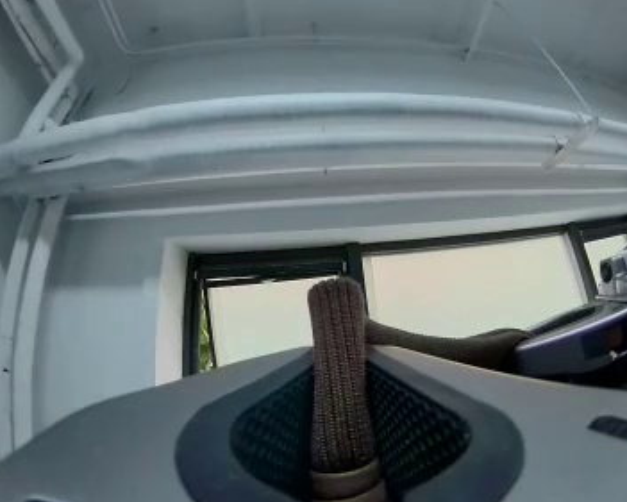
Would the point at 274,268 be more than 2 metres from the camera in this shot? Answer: no
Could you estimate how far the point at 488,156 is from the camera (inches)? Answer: 42.4 inches
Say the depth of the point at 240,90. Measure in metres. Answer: 1.450 metres
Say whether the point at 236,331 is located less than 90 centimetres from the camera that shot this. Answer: no
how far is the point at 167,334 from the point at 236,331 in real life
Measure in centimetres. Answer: 47.8 centimetres
